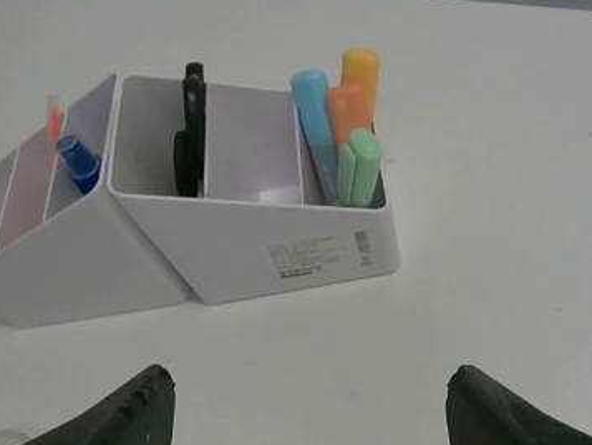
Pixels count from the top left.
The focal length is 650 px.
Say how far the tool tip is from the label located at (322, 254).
26.7 centimeters
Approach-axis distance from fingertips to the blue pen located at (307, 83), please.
27.1 centimeters
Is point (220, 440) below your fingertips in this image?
yes
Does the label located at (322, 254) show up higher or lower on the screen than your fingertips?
higher
